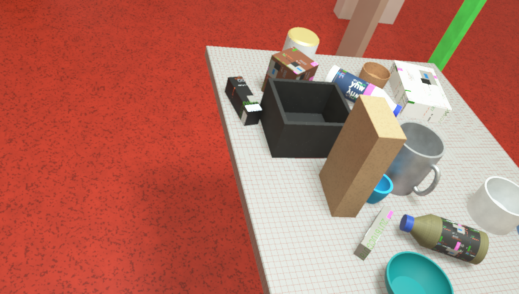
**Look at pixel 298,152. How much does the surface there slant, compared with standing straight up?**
~0 deg

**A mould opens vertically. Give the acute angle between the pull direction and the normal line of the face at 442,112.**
~90 deg

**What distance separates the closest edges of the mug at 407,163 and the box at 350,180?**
~6.9 cm

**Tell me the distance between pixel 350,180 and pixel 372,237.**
~10.2 cm

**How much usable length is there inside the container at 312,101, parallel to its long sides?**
~13.8 cm

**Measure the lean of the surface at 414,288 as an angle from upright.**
~90 deg

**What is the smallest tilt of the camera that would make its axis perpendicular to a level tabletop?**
~47 deg

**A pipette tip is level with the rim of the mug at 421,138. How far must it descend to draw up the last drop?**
~11.4 cm

